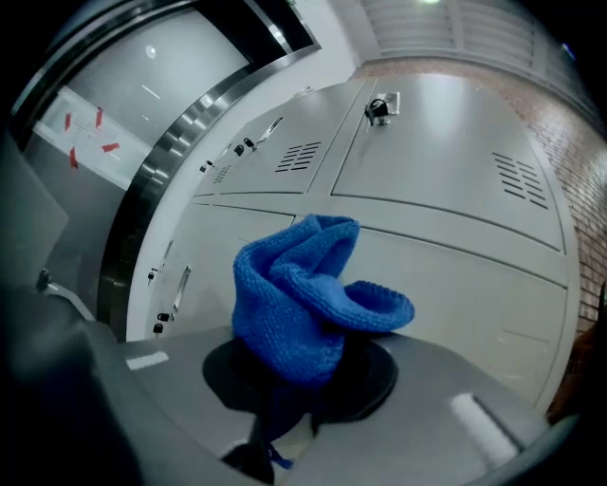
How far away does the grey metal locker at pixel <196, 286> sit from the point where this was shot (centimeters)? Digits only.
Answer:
21.5
